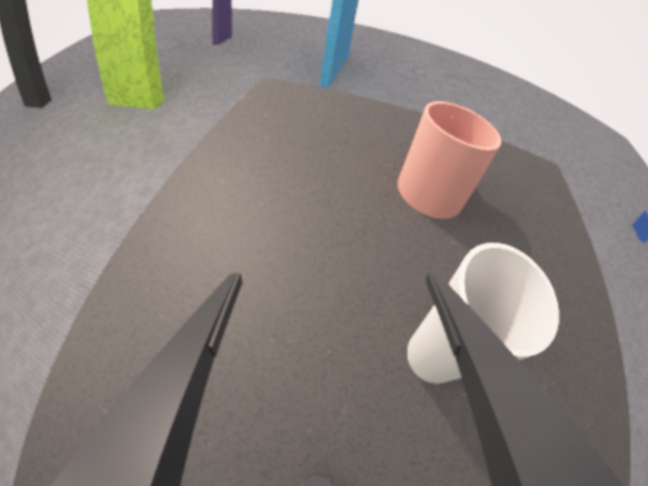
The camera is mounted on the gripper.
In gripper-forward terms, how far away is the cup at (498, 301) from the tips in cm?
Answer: 6.3 centimetres.
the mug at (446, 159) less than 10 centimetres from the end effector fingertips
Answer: No.
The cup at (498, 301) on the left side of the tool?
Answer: No.
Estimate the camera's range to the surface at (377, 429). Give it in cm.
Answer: 19.5 centimetres.
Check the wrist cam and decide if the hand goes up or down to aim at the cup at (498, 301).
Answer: Down.
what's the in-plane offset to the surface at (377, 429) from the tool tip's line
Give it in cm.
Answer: Right by 3.2 centimetres / down by 15.9 centimetres.
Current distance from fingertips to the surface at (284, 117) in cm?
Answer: 38.0 centimetres.
